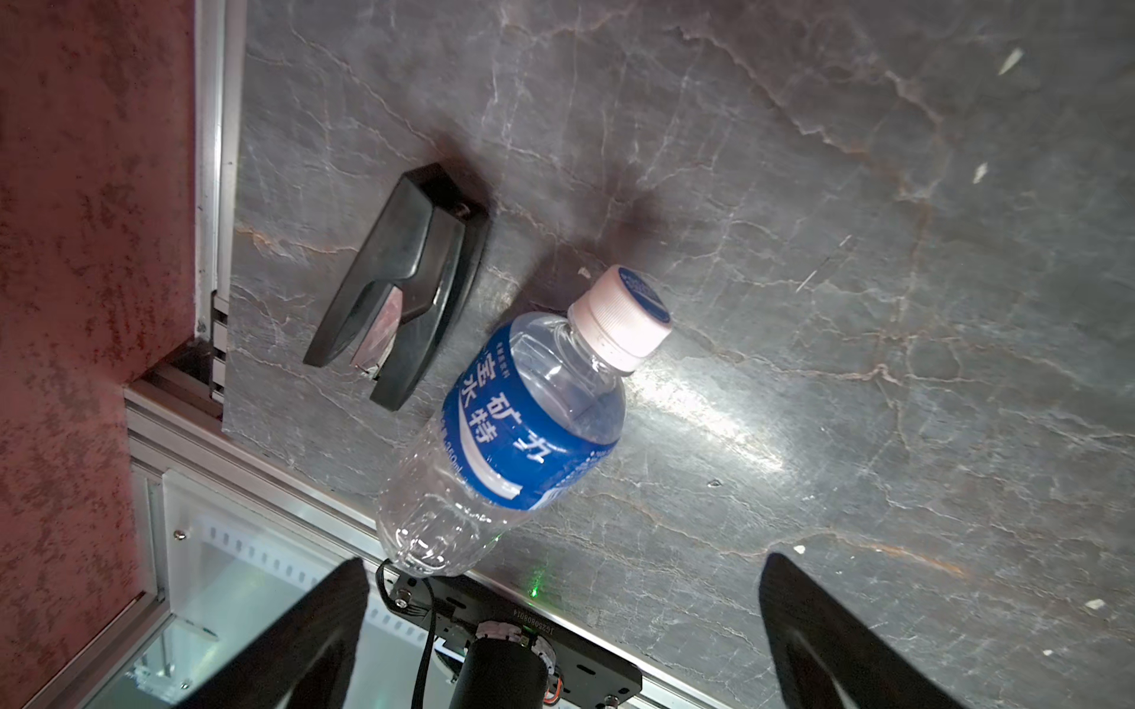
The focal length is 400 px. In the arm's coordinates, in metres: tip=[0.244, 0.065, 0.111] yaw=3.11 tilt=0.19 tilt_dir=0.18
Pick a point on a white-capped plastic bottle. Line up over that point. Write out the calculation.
White-capped plastic bottle: pixel (526, 424)
Going straight down, the gripper lands at: (588, 440)
Offset right in the image ≈ -0.020 m
Offset up in the image ≈ 0.007 m
Image right, in the arm's axes = (cos(yaw), sin(yaw)) = (cos(3.11), sin(3.11)) = (-1.000, 0.032)
Image up, in the arm's axes = (-sin(yaw), cos(yaw)) = (-0.032, -1.000)
Move = offset right × image right + offset up × image up = -0.020 × (-1.000, 0.032) + 0.007 × (-0.032, -1.000) = (0.020, -0.008) m
Target = tip + move = (0.244, 0.065) + (0.020, -0.008) = (0.264, 0.057) m
Distance to move = √(0.020² + (-0.008)²) = 0.022 m
Lined up to begin with (within 0.02 m)? 0.022 ≥ 0.02, so no
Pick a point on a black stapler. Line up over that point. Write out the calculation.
Black stapler: pixel (408, 282)
Going straight down, the gripper lands at: (588, 440)
Offset right in the image ≈ -0.075 m
Offset up in the image ≈ 0.038 m
Image right, in the arm's axes = (cos(yaw), sin(yaw)) = (cos(3.11), sin(3.11)) = (-1.000, 0.032)
Image up, in the arm's axes = (-sin(yaw), cos(yaw)) = (-0.032, -1.000)
Move = offset right × image right + offset up × image up = -0.075 × (-1.000, 0.032) + 0.038 × (-0.032, -1.000) = (0.074, -0.040) m
Target = tip + move = (0.244, 0.065) + (0.074, -0.040) = (0.318, 0.025) m
Distance to move = √(0.074² + (-0.040)²) = 0.084 m
Lined up to begin with (within 0.02 m)? 0.084 ≥ 0.02, so no
